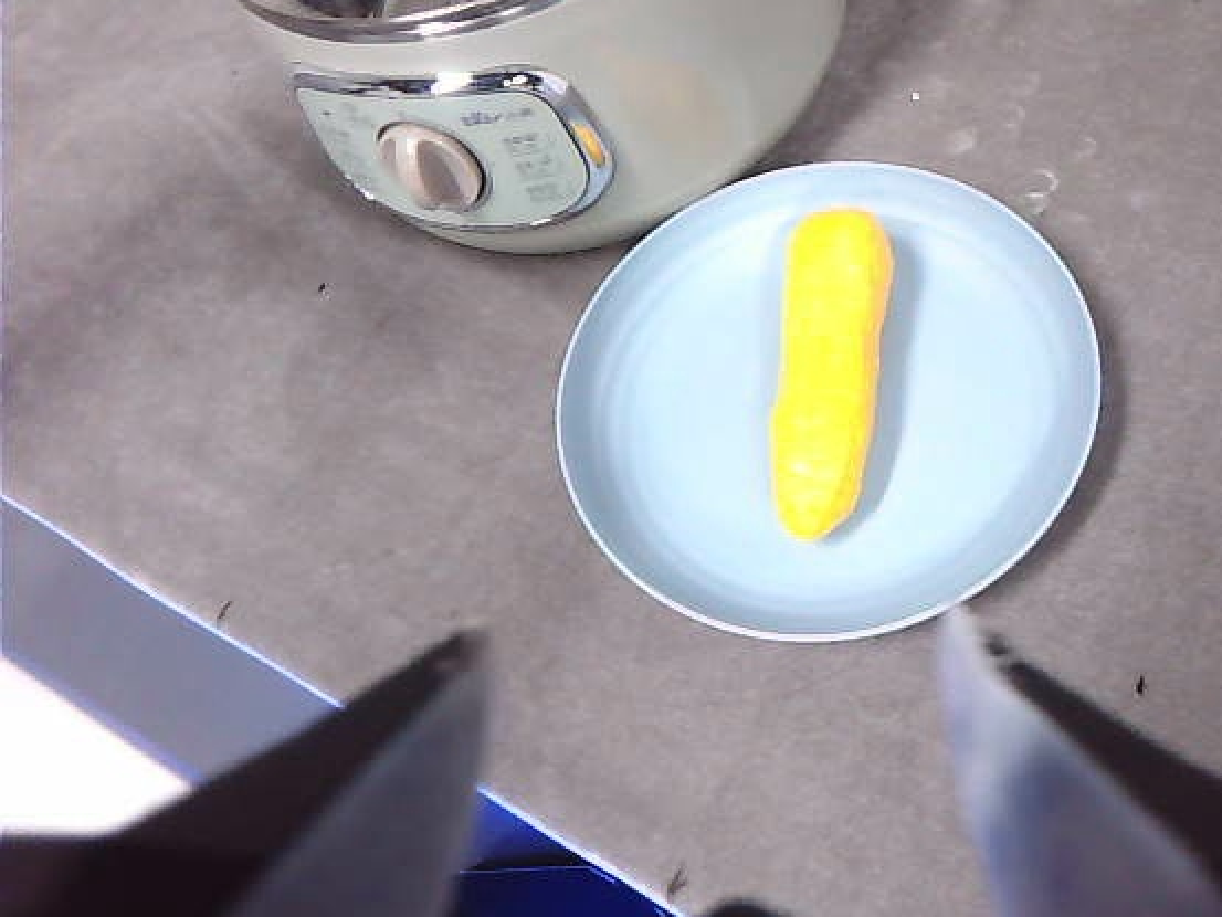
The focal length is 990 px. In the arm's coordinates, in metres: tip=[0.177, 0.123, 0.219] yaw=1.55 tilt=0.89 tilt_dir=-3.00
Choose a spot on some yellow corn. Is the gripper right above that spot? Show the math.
Yellow corn: at (836, 259)
Where the gripper would land: (845, 859)
Error right in the image ≈ 0.010 m
Error up in the image ≈ 0.201 m
Image right, in the arm's axes = (cos(yaw), sin(yaw)) = (cos(1.55), sin(1.55)) = (0.021, 1.000)
Image up, in the arm's axes = (-sin(yaw), cos(yaw)) = (-1.000, 0.021)
Move = error right · image right + error up · image up = 0.010 · (0.021, 1.000) + 0.201 · (-1.000, 0.021) = (-0.201, 0.014) m
New position = tip + move = (0.177, 0.123) + (-0.201, 0.014) = (-0.024, 0.137) m
Distance to move = √((-0.201)² + 0.014²) = 0.201 m
Lined up (within 0.02 m)? 0.201 ≥ 0.02, so no
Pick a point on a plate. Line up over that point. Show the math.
Plate: at (988, 376)
Where the gripper would land: (845, 859)
Error right in the image ≈ 0.062 m
Error up in the image ≈ 0.166 m
Image right, in the arm's axes = (cos(yaw), sin(yaw)) = (cos(1.55), sin(1.55)) = (0.021, 1.000)
Image up, in the arm's axes = (-sin(yaw), cos(yaw)) = (-1.000, 0.021)
Move = error right · image right + error up · image up = 0.062 · (0.021, 1.000) + 0.166 · (-1.000, 0.021) = (-0.165, 0.065) m
New position = tip + move = (0.177, 0.123) + (-0.165, 0.065) = (0.012, 0.188) m
Distance to move = √((-0.165)² + 0.065²) = 0.177 m
Lined up to begin with (within 0.02 m)? 0.177 ≥ 0.02, so no
